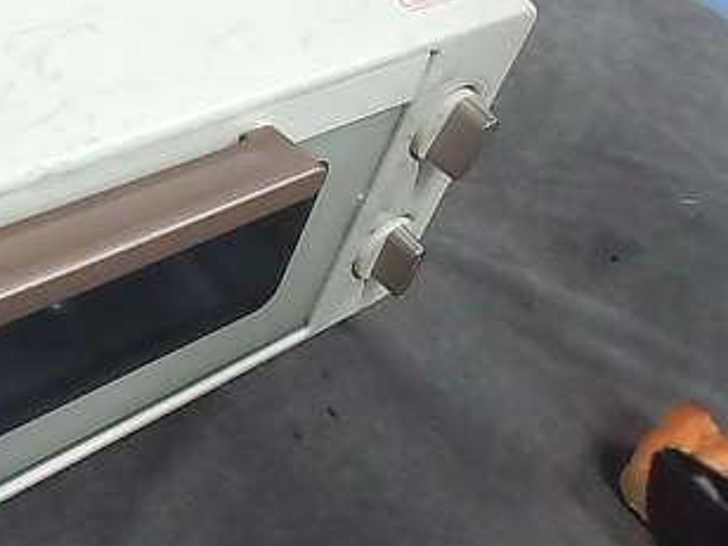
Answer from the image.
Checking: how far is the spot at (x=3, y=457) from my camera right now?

It's 15.7 inches away.

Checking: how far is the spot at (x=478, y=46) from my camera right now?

It's 16.7 inches away.

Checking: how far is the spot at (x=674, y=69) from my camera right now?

It's 35.3 inches away.

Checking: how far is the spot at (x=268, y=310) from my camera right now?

It's 19.1 inches away.

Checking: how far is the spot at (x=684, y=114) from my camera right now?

It's 33.4 inches away.

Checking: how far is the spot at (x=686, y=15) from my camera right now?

It's 38.5 inches away.

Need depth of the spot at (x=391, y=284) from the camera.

19.9 inches or so.

